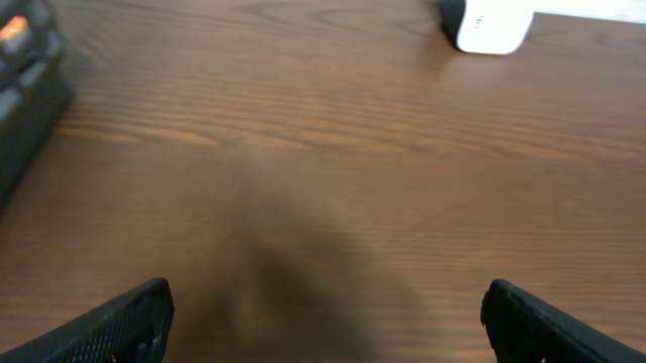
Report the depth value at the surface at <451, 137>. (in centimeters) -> 30.5 cm
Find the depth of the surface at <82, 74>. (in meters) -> 0.299 m
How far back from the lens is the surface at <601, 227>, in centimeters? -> 25.7 cm
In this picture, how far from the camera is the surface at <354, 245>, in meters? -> 0.220 m
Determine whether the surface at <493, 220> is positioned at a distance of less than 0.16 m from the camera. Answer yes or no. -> no
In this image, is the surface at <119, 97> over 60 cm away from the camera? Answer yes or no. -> no
